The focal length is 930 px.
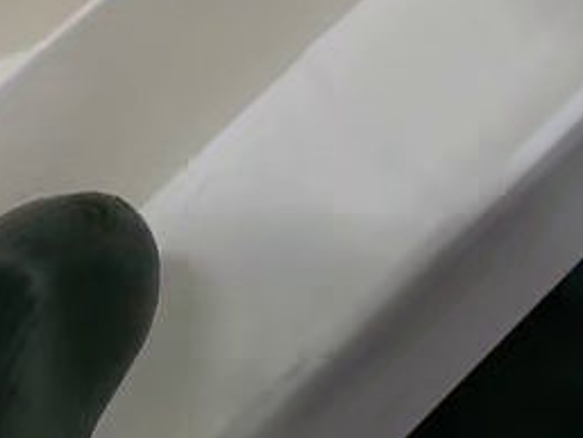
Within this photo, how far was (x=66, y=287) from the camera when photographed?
0.079m

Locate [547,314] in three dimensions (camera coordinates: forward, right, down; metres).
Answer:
(0.118, 0.033, 0.012)

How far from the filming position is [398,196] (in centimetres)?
12.7

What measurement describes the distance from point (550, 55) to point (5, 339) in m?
0.093

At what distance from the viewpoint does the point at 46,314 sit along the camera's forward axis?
7.3cm

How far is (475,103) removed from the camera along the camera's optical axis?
0.433 feet

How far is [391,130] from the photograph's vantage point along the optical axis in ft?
0.447

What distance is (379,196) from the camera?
0.422ft

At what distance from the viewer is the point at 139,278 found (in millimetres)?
94

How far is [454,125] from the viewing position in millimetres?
131

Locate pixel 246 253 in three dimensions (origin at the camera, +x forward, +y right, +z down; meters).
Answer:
(0.130, -0.006, 0.004)

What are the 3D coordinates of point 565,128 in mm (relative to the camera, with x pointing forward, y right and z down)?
(104, 32, -11)

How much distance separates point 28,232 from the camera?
0.083 m

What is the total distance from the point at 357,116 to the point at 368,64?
1.1 cm
